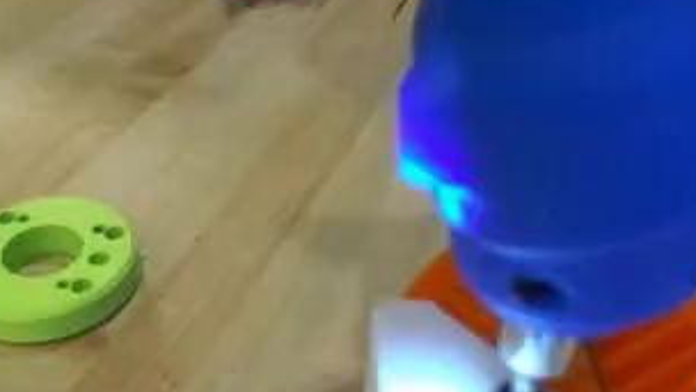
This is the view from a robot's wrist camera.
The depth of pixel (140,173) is 0.487 m.
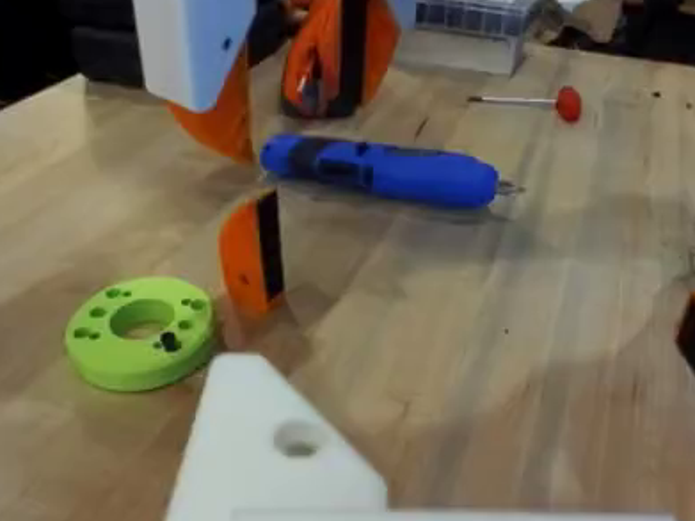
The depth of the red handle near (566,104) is 0.704 m.
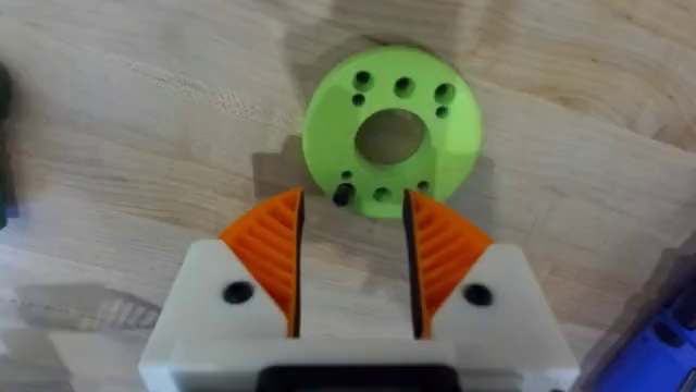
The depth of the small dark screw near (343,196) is 0.202 m.
